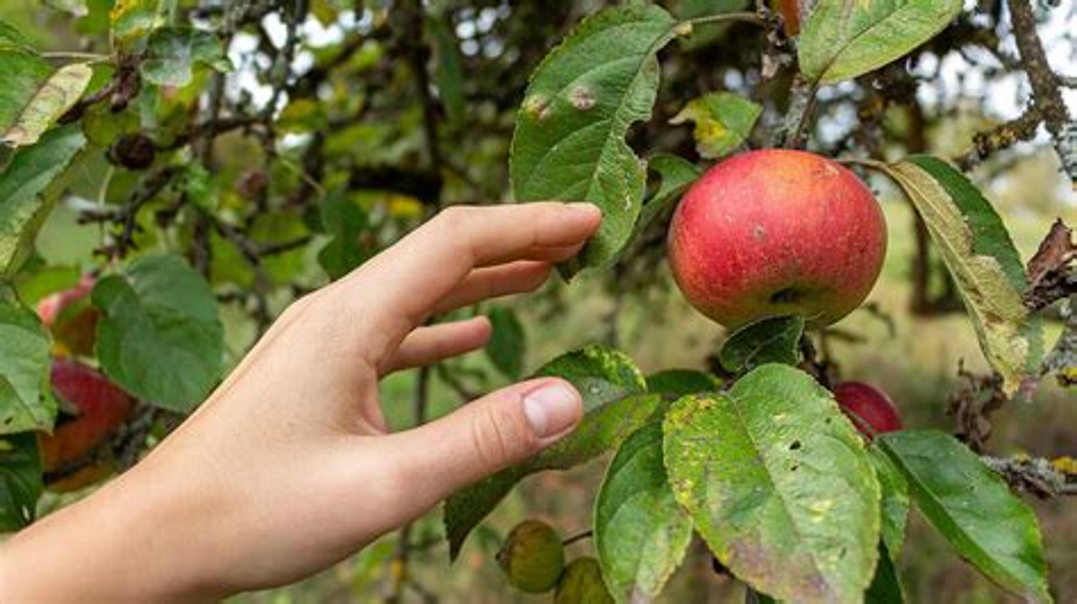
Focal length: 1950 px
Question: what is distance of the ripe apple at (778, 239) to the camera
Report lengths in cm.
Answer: 63.4

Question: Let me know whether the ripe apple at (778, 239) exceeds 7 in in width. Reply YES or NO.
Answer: NO

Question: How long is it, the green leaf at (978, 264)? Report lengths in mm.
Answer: 78

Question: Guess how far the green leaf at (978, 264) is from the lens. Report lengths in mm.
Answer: 621

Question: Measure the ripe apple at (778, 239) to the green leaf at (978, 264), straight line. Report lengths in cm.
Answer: 6.4

